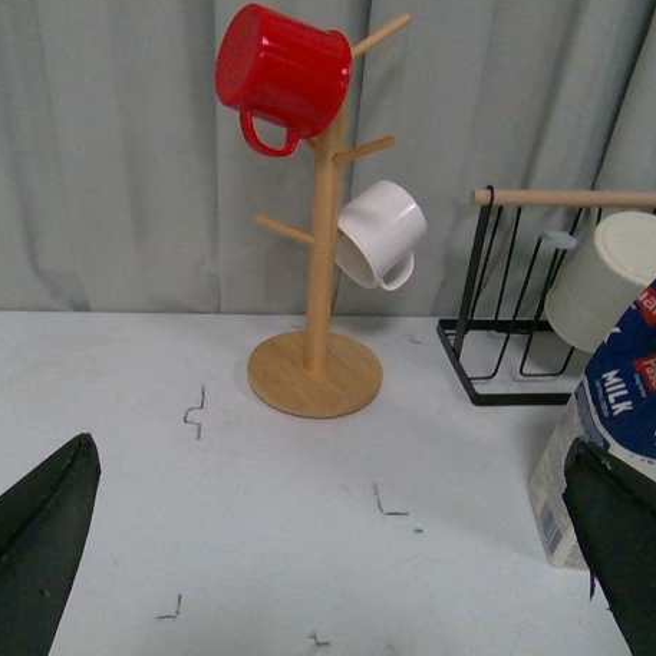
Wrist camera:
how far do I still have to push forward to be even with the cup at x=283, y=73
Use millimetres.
313 millimetres
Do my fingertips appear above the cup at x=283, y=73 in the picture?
no
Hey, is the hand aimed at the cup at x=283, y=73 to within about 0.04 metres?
yes
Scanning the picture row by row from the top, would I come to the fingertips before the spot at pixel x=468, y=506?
yes
